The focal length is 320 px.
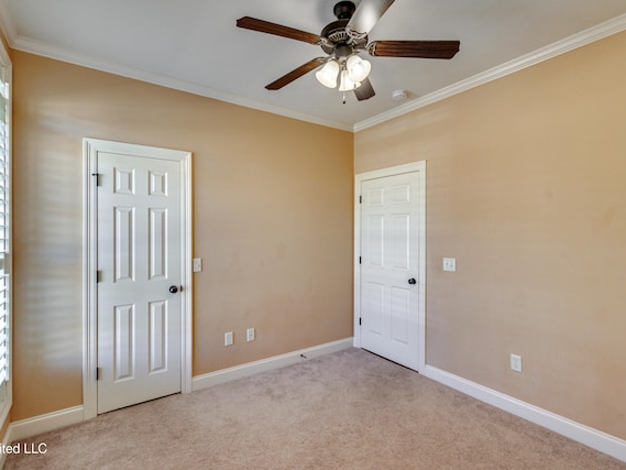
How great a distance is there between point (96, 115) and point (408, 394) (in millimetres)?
3338

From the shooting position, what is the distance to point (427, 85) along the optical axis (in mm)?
2819

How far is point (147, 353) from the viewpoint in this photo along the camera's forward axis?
2.58 metres

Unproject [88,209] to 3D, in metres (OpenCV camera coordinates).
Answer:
(-1.64, -0.19, 2.30)

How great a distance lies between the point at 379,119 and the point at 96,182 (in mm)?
2759

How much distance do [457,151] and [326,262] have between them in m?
1.73

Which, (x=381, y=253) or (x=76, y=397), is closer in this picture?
(x=76, y=397)

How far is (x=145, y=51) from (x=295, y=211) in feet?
6.17

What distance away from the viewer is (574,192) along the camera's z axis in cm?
222

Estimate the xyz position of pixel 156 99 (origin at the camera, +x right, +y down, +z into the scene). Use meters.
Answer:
(-1.29, -1.12, 2.62)

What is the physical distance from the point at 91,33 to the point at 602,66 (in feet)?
10.7

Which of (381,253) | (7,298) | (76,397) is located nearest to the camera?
(7,298)

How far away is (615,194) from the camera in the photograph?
2052 mm

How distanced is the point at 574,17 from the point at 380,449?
2900 mm

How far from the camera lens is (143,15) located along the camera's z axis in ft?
6.17

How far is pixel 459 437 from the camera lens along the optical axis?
2.21 m

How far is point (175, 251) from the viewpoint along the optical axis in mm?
2691

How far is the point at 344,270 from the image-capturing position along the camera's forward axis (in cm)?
384

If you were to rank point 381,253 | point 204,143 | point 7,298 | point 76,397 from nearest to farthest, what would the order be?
point 7,298 < point 76,397 < point 204,143 < point 381,253

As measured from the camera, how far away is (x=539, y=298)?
2382 mm

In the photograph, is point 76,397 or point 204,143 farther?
point 204,143

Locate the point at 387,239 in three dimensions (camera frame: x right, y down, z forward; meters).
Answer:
(0.80, 0.05, 3.48)

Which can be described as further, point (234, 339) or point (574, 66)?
point (234, 339)
